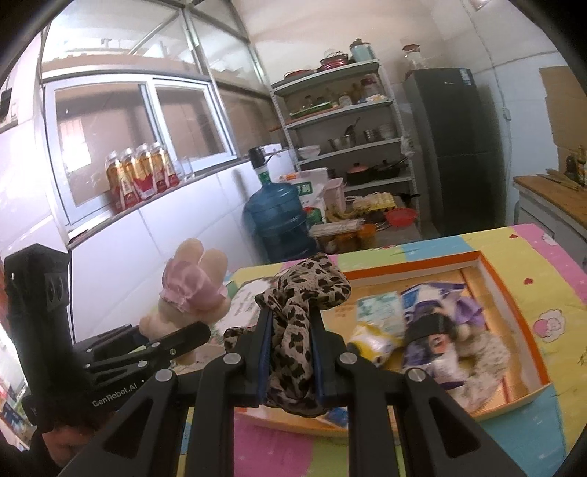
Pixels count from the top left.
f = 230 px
### How far is the spot at pixel (306, 103) from where the picture was taken?
The camera is 1.81 m from the spot at pixel (306, 103).

### Report the depth value at the spot at pixel (470, 269).
0.25 m.

### please estimate depth for the spot at pixel (380, 147)
That's 1.81 m.

